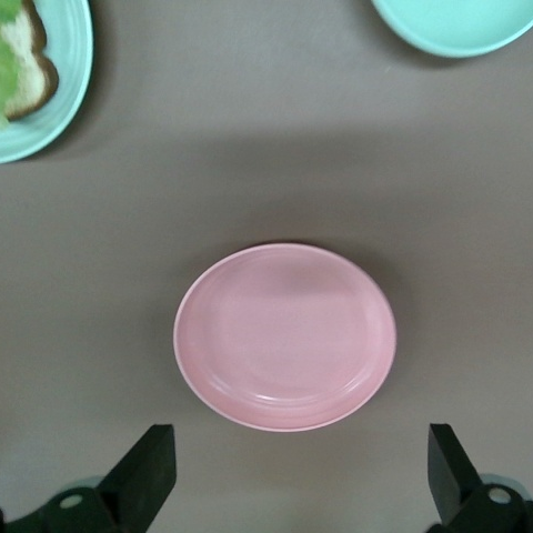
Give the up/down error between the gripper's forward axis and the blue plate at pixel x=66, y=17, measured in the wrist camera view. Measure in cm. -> Up: 22.4 cm
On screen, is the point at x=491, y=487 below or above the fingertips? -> Below
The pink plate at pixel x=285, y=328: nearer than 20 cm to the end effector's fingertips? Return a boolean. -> False
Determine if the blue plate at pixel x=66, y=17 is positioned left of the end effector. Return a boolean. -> True
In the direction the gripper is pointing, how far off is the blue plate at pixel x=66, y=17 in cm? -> About 14.7 cm
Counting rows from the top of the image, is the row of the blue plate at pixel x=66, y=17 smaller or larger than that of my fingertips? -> Smaller
